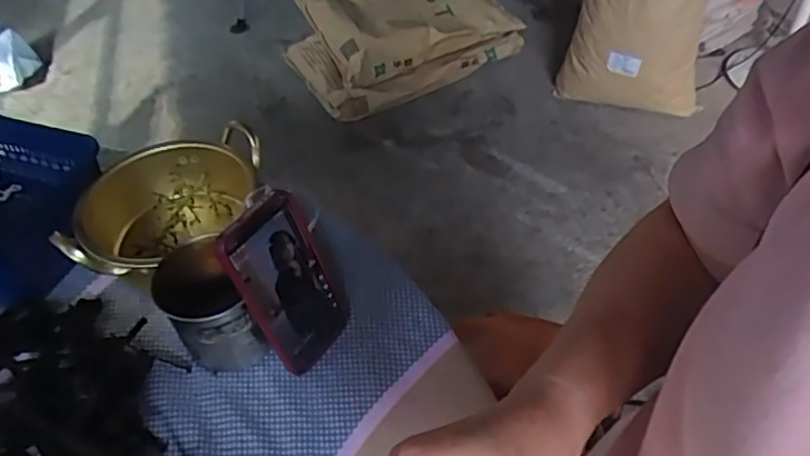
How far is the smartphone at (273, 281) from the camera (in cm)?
52.1
